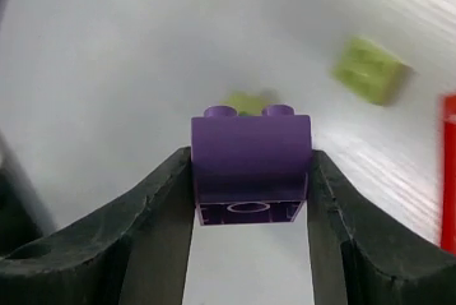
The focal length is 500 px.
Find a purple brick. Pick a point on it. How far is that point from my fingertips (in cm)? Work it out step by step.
Where the fingertips would meet: at (252, 160), depth ≈ 14.9 cm
Purple brick: at (250, 158), depth ≈ 13.2 cm
Forward = object depth − fingertip depth = 13.2 − 14.9 = -1.7 cm
Right of the fingertips ≈ 0.0 cm
Down from the fingertips ≈ -0.3 cm
Distance = √(forward² + right² + down²) = √((-1.7)² + 0.0² + (-0.3)²) = 1.7 cm
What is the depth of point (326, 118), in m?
0.359
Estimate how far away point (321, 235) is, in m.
0.101
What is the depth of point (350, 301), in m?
0.065
